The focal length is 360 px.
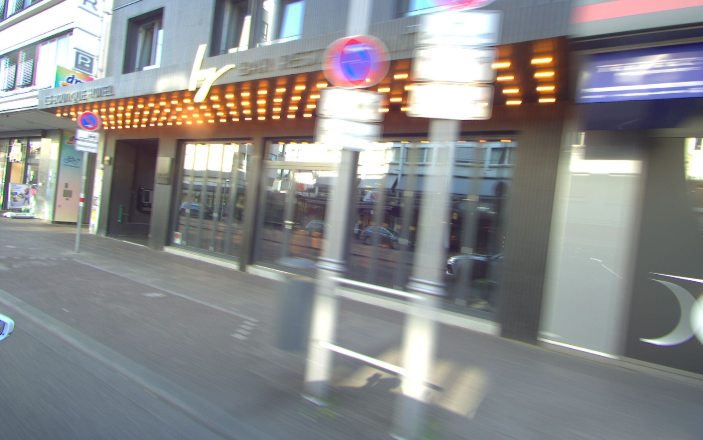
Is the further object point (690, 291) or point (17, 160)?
point (17, 160)

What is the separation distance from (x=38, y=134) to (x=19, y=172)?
18.1 ft

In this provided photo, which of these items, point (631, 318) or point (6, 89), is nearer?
point (631, 318)

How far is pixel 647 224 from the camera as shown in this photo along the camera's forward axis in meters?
4.60

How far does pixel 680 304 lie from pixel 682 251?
0.62m

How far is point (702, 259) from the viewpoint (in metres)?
4.35

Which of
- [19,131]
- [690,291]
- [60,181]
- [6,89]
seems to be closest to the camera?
[690,291]

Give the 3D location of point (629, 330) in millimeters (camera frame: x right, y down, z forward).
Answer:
(3553, 1242, 4640)

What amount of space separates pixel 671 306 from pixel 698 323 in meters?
0.31

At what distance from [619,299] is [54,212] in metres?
17.7

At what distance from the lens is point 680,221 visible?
445 centimetres

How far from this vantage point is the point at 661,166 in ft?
14.9

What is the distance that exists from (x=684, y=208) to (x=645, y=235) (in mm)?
487

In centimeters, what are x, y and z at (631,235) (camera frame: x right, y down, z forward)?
(361, 7, 469)

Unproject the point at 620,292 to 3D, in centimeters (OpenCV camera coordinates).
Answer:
(350, 78, 473)

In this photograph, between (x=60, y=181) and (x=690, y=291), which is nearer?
(x=690, y=291)

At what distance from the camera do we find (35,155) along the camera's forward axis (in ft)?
52.9

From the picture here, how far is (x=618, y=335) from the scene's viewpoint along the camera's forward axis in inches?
185

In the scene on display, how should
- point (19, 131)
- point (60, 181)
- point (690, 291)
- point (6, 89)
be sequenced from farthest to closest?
point (6, 89)
point (19, 131)
point (60, 181)
point (690, 291)

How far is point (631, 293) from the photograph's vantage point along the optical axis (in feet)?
15.3

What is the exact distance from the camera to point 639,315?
4608 millimetres

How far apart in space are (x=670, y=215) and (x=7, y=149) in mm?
22821

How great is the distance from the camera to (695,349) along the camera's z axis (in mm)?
4313
